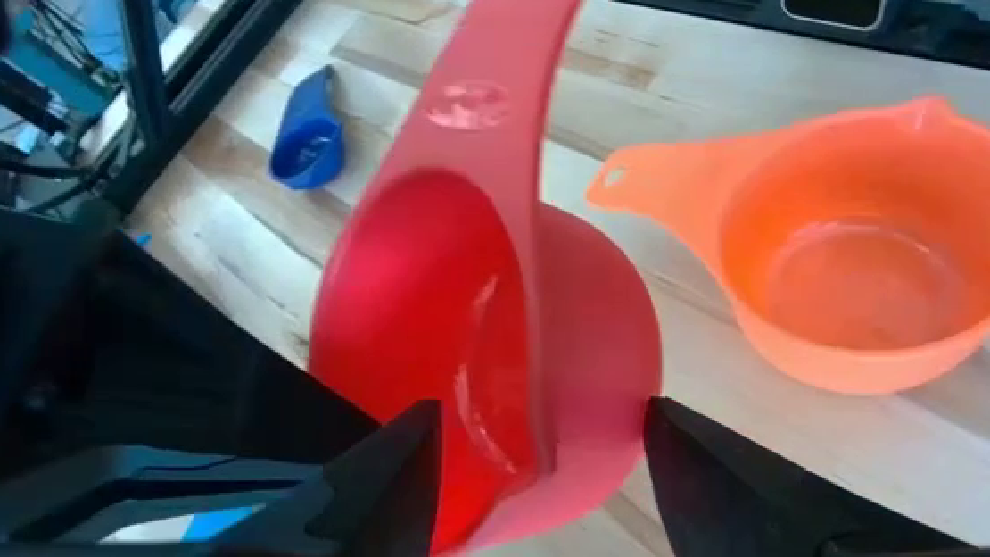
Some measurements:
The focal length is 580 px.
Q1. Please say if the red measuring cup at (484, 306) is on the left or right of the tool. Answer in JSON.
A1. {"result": "left"}

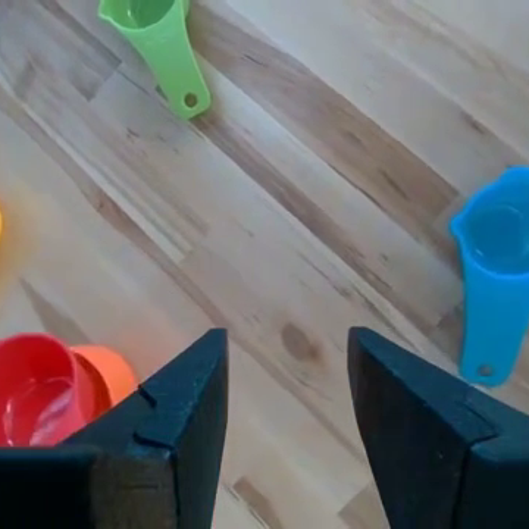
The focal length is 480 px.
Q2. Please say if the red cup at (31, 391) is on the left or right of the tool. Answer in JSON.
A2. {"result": "left"}

